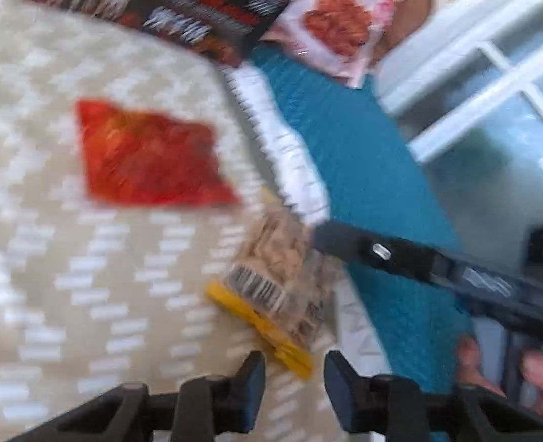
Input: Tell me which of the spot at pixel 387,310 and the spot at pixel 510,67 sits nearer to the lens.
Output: The spot at pixel 387,310
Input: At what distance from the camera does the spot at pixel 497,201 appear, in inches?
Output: 21.8in
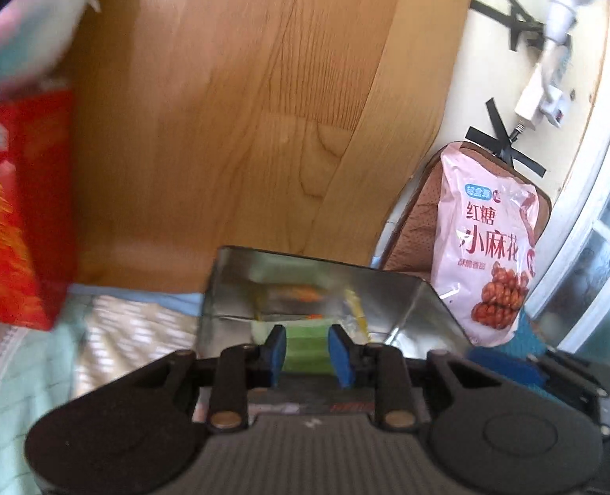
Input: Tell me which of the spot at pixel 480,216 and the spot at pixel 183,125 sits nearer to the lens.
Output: The spot at pixel 183,125
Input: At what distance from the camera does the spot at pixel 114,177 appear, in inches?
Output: 9.2in
